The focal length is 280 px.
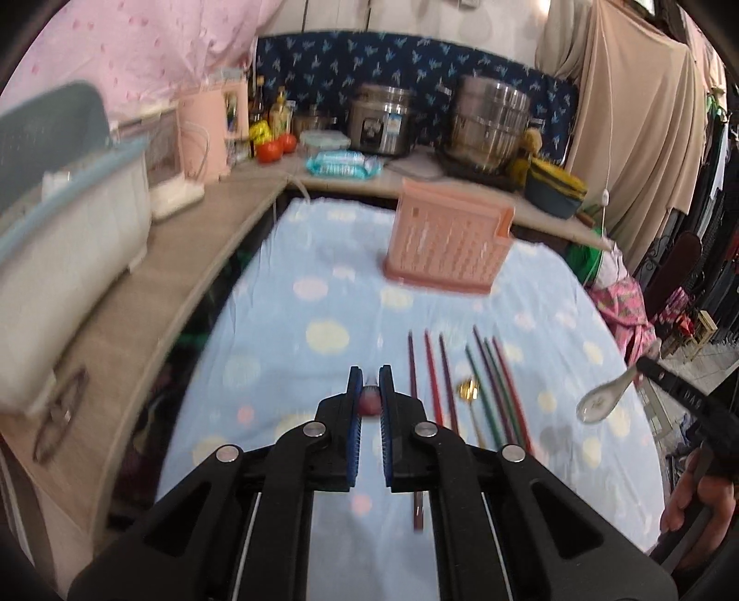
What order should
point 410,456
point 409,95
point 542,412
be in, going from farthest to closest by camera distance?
point 409,95, point 542,412, point 410,456

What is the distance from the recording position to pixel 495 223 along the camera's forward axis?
0.359 metres

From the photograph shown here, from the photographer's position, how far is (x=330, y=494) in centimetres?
20.9

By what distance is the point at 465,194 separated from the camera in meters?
0.395

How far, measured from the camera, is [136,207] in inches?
10.65

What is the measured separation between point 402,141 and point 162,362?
0.952 m

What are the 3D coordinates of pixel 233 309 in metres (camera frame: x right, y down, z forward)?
(-0.184, 0.013, 0.348)

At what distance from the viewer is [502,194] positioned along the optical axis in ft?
2.720

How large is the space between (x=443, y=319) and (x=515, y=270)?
0.251 metres

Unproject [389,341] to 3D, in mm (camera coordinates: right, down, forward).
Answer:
(23, 51, 349)

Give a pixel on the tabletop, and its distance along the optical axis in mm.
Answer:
(287,324), 344 mm

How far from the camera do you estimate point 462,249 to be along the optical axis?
0.390 metres

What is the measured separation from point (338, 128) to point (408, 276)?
99.0cm

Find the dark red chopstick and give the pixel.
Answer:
[371, 401]

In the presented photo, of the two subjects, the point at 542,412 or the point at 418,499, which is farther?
the point at 542,412

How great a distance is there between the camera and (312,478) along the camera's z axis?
0.061m

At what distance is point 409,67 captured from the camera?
860 mm

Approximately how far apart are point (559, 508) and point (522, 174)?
1165mm

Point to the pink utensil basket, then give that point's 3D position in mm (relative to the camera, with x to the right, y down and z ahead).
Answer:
(448, 245), at (111, -77, 386)

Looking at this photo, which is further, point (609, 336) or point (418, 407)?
point (609, 336)
